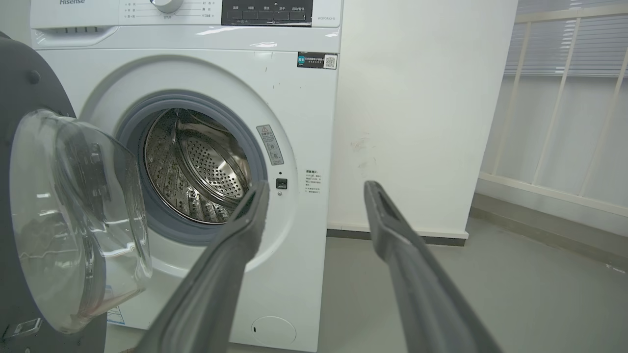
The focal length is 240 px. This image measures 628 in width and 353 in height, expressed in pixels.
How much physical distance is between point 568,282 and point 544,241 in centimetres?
35.9

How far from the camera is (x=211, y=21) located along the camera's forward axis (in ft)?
1.316

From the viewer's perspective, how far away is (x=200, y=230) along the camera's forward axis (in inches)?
22.79

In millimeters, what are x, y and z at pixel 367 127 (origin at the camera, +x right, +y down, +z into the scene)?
(233, -197, 1009)

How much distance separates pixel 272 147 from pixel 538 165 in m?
1.573

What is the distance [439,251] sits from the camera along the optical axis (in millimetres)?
1104

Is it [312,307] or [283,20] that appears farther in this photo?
[312,307]

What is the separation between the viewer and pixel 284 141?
18.23 inches

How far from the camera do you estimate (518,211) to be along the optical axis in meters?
1.408

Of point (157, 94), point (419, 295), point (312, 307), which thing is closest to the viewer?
point (419, 295)

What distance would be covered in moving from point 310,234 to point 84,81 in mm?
532

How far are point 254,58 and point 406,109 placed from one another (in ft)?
2.437

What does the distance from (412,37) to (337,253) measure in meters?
0.910

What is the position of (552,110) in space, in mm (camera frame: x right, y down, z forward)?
(1277, -343, 1220)

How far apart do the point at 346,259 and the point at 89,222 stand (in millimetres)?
909

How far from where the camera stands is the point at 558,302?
2.700 feet

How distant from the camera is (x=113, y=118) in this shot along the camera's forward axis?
487mm

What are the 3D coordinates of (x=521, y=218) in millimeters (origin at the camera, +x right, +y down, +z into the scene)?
(1199, 250, 1337)

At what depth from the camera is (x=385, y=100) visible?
0.968m

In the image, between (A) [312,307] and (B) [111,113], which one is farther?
(A) [312,307]

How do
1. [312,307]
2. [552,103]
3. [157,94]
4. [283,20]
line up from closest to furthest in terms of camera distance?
[283,20]
[157,94]
[312,307]
[552,103]

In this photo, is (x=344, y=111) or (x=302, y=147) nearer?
(x=302, y=147)

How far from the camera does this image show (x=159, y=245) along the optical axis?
56.9 centimetres
